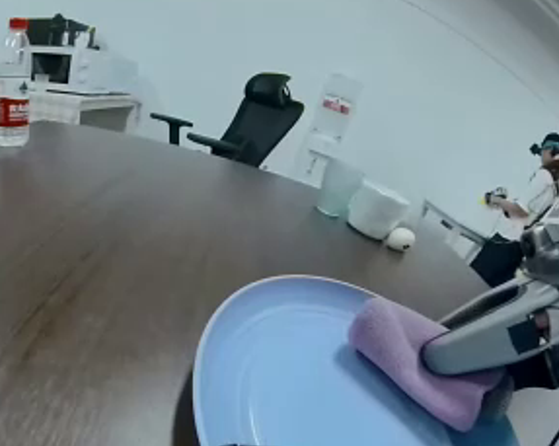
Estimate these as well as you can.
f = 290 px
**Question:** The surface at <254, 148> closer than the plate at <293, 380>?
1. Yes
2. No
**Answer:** 2. No

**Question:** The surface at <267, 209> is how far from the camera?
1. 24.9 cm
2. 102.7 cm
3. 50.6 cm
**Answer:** 3. 50.6 cm

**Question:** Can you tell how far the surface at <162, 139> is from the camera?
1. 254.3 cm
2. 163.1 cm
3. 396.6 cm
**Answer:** 1. 254.3 cm

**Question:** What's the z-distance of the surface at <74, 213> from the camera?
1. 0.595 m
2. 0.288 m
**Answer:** 2. 0.288 m

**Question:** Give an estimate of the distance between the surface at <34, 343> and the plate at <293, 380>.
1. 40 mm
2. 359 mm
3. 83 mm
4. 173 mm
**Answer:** 4. 173 mm

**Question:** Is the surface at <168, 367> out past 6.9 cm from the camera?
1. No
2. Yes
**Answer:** 2. Yes

